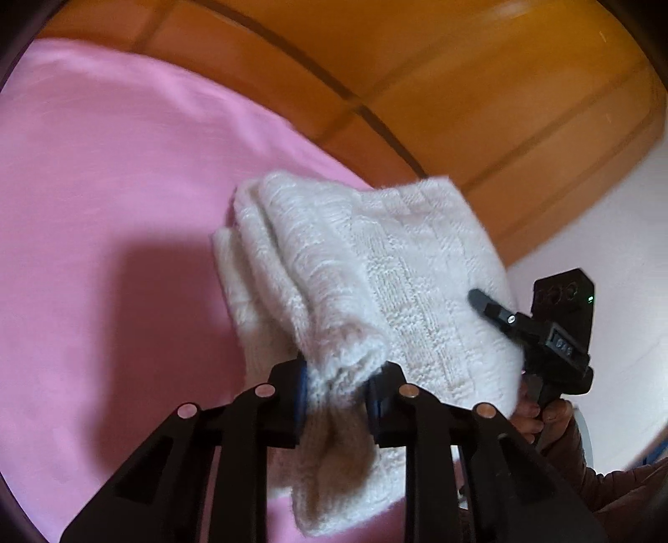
Depth of point x=365, y=136 from the viewer (cm)?
45.4 centimeters
Let me know the depth of point x=474, y=293. In cm, please.
16.4 centimeters
Point x=148, y=393 vs point x=487, y=280: is the first one nearer the camera?
Yes
Give the 3D distance separating point x=474, y=293 and point x=365, y=136. In cm, please.
41.8 centimeters
Depth ordering question: point x=483, y=276 in front of point x=429, y=122 relative to the camera?
Yes
